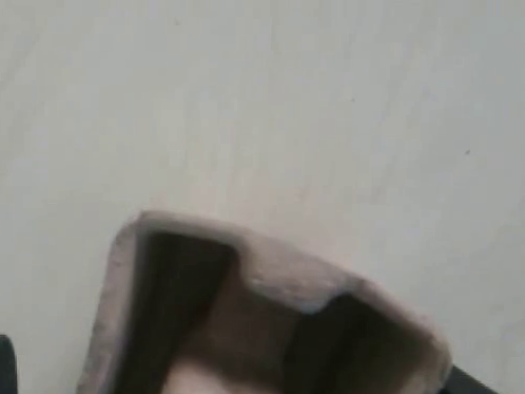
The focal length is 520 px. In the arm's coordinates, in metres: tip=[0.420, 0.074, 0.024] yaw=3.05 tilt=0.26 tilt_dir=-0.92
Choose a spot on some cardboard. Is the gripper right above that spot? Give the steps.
Cardboard: at (221, 350)
Spot straight below the gripper: (196, 370)
Offset right in the picture ≈ 0.006 m
Offset up in the picture ≈ 0.006 m
Picture right, in the arm's axes = (cos(yaw), sin(yaw)) = (cos(3.05), sin(3.05)) = (-0.996, 0.091)
Picture up, in the arm's axes = (-sin(yaw), cos(yaw)) = (-0.091, -0.996)
Move = offset right * picture right + offset up * picture up = 0.006 * (-0.996, 0.091) + 0.006 * (-0.091, -0.996) = (-0.007, -0.005) m
Target = tip + move = (0.420, 0.074) + (-0.007, -0.005) = (0.413, 0.069) m
Distance to move = sqrt((-0.007)^2 + (-0.005)^2) = 0.009 m
Lined up (within 0.02 m)? 0.009 < 0.02, so yes
